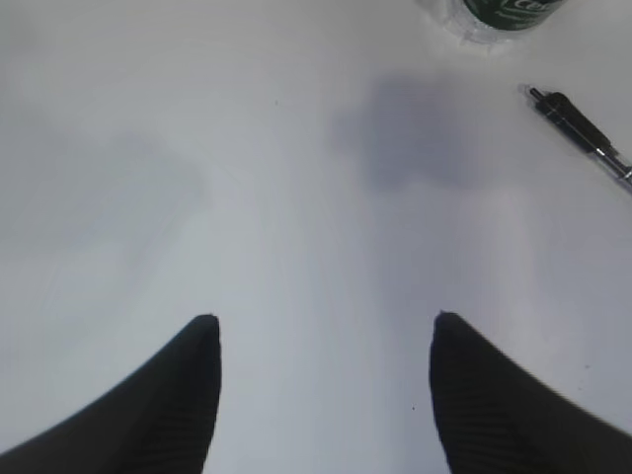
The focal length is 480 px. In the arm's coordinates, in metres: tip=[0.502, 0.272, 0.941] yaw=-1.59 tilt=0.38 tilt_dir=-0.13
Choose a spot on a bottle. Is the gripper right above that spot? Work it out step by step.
Bottle: at (488, 22)
Spot straight below the gripper: (308, 277)
Error right in the picture: about 0.097 m
Error up in the picture: about 0.144 m
Picture right, in the arm's axes = (cos(yaw), sin(yaw)) = (cos(-1.59), sin(-1.59)) = (-0.019, -1.000)
Picture up, in the arm's axes = (-sin(yaw), cos(yaw)) = (1.000, -0.019)
Move = error right * picture right + error up * picture up = 0.097 * (-0.019, -1.000) + 0.144 * (1.000, -0.019) = (0.142, -0.100) m
Target = tip + move = (0.502, 0.272) + (0.142, -0.100) = (0.644, 0.172) m
Distance to move = sqrt(0.142^2 + (-0.100)^2) = 0.174 m
Lined up (within 0.02 m)? 0.174 >= 0.02, so no
